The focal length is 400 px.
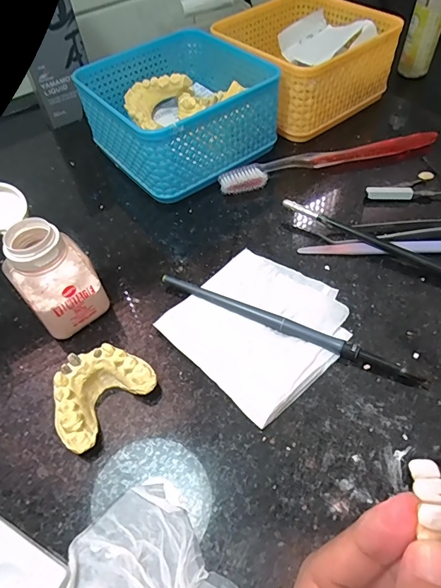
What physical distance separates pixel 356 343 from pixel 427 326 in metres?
0.045

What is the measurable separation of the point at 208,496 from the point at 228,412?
0.139 ft

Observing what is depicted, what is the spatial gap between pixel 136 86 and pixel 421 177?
0.847ft

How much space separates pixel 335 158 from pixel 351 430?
0.220m

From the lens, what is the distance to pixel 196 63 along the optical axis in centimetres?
38.5

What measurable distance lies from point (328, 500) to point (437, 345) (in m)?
0.110

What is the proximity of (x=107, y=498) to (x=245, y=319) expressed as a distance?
4.83 inches

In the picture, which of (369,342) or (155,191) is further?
(155,191)

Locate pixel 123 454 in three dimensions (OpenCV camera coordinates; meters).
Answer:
(-0.050, 0.083, 0.207)

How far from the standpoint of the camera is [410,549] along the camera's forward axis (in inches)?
4.86

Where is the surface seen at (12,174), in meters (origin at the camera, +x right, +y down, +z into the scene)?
(-0.182, -0.104, 0.352)

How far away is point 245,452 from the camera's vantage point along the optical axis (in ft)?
0.670

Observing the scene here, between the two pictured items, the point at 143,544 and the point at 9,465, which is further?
the point at 9,465

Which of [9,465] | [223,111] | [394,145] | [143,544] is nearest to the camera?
[143,544]

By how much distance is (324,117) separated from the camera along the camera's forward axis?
35.2 cm

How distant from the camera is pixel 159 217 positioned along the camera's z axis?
12.38 inches

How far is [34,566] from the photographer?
0.560 ft

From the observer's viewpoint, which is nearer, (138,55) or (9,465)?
(9,465)

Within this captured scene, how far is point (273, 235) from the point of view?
29.3cm

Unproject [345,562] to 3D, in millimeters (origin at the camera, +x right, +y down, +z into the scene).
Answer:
(41, 89, 133)

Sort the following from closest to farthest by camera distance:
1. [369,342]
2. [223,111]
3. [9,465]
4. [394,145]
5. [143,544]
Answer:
[143,544], [9,465], [369,342], [223,111], [394,145]

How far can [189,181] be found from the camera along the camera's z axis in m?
0.315

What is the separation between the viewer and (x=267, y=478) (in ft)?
0.644
